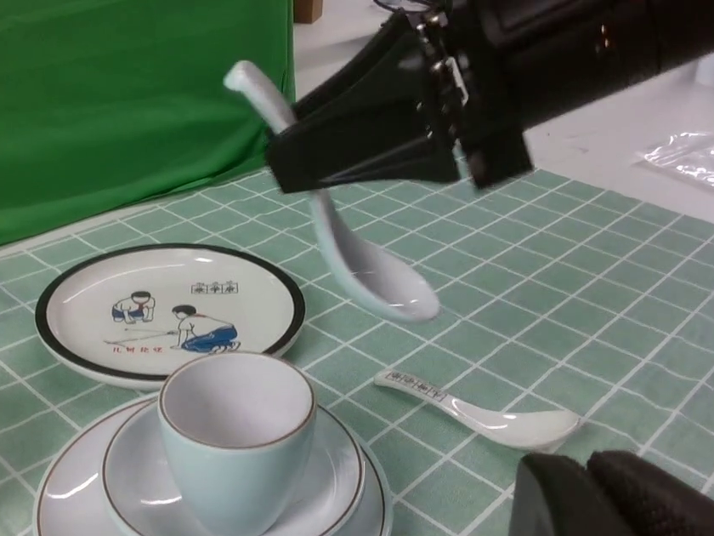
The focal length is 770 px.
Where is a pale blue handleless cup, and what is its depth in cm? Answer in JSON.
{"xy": [236, 396], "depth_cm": 38.8}
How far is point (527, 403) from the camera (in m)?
0.51
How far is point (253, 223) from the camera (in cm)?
72.8
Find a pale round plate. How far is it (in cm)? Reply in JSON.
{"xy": [157, 305], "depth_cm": 58.4}
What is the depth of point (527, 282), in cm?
65.4
